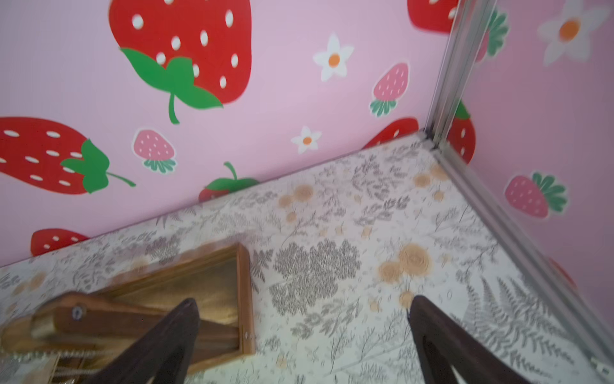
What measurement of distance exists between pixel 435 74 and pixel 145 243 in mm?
626

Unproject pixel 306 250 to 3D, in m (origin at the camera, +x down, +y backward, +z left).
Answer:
(0.097, -0.360, -0.007)

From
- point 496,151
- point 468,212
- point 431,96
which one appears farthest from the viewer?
point 431,96

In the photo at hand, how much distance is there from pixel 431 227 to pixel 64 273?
67.4 centimetres

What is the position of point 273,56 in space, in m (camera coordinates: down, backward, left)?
(-0.188, -0.331, 0.045)

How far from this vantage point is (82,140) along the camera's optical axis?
366 millimetres

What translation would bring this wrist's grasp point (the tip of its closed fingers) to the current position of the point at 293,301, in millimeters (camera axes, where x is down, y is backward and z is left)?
(108, -228, 15)

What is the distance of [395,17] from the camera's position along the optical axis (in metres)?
0.325

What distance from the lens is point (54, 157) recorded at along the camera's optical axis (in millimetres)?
377

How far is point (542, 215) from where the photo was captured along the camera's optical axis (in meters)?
0.294

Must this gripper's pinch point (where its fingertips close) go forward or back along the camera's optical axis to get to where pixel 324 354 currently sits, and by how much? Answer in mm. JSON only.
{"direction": "forward", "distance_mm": 189}

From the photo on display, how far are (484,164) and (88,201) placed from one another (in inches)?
30.32

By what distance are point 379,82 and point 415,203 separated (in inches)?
8.52

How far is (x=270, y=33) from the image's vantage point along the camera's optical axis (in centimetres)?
30.8

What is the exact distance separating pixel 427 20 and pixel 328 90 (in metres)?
0.177

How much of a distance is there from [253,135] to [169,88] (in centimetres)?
15.1

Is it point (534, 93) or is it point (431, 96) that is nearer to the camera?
point (534, 93)

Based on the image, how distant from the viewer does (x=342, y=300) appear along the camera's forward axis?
0.312 m

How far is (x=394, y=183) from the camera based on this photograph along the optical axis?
400 mm

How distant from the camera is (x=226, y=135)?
414 mm

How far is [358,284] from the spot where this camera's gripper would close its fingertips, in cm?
25.4

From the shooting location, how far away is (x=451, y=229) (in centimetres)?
34.2

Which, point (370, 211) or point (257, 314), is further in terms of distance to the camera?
point (370, 211)

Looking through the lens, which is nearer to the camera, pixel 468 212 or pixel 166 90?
pixel 166 90

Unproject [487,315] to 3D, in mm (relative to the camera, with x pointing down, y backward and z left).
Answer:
(156, -281, -242)

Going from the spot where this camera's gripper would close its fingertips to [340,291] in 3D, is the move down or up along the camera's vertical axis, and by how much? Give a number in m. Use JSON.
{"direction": "down", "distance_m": 0.093}

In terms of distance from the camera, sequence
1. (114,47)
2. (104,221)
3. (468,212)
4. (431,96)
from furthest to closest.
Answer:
(104,221), (431,96), (468,212), (114,47)
